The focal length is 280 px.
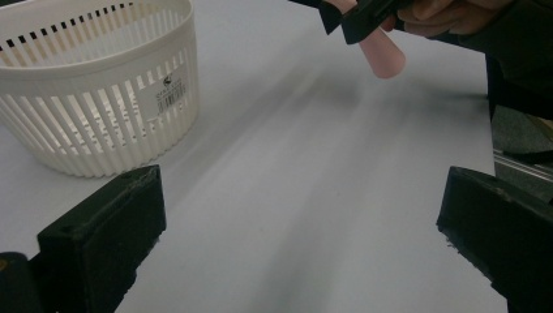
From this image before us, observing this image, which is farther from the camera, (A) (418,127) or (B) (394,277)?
(A) (418,127)

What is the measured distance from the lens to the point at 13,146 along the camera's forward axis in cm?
24.1

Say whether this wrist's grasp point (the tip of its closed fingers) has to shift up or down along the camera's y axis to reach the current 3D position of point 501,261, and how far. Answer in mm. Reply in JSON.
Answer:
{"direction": "down", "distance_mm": 18}

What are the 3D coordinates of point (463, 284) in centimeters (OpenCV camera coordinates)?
(13.2, 9.0, 19.8)

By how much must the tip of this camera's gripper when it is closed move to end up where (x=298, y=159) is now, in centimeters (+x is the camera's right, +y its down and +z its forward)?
(1.0, -0.5, 15.0)

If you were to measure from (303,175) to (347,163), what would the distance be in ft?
0.15

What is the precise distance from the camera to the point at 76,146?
195 millimetres

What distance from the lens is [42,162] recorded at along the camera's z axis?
220mm

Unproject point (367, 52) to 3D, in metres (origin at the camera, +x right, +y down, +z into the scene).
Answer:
(0.080, -0.092, 0.248)

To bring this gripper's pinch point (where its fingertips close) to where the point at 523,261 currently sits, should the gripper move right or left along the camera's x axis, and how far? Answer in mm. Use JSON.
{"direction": "right", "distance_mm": 47}

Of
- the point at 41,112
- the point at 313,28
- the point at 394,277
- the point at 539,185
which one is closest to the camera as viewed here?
the point at 41,112

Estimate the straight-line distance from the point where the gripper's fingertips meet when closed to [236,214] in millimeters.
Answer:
119

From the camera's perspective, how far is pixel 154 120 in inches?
8.42

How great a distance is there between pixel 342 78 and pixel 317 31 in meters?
0.14

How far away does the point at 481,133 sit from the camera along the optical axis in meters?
0.32

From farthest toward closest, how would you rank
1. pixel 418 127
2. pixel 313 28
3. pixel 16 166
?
pixel 313 28
pixel 418 127
pixel 16 166

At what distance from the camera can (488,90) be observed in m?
0.40

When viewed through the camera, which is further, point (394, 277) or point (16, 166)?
point (16, 166)

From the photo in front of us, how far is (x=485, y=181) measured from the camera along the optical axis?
0.240 feet

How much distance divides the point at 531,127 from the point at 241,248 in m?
1.82

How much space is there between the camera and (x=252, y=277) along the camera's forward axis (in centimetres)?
18.8

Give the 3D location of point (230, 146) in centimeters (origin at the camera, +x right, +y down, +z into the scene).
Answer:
(-4.4, -0.9, 26.7)

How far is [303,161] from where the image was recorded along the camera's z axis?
0.26m

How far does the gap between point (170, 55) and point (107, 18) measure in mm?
112

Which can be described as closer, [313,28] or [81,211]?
[81,211]

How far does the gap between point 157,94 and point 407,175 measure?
22.6 cm

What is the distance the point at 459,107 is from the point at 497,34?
0.11m
